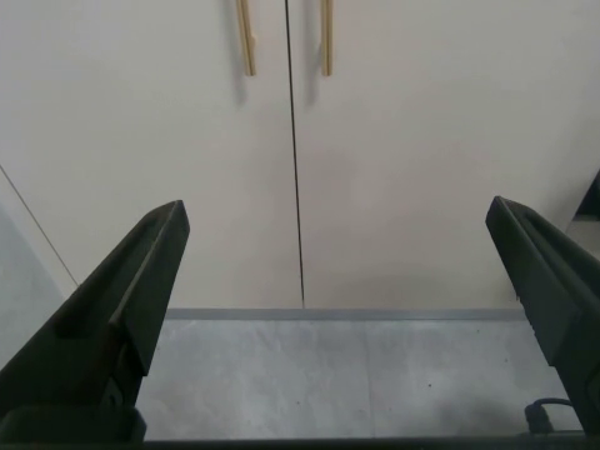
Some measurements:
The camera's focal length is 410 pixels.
Which of the two, the double cabinet doors near 285,138 or the point at 426,380, is further from the camera?
The point at 426,380.
How far away does the point at 235,140 sit from the point where this was shot in mm? No need to be exact.
477 millimetres.
Find the distance between the point at 446,179 and the camera. (in mm) No need to be exact.
503 millimetres.
Please report the distance between the lens and the point at 504,105. (in mm) No need to be exact.
439 millimetres.
So how far is the double cabinet doors near 285,138 from the point at 446,179 in mm? No need to be exact.
206 millimetres.
how much further is the point at 21,195 than the point at 345,120 from the cam
(in mm) No need to be exact.
91 millimetres.
Could you estimate how far the point at 179,103 is from the camera in mm? No need to be exact.
448 millimetres.
Estimate the real-world distance between the point at 345,120 and the point at 235,140. (in mm) No need to be exact.
128 millimetres.
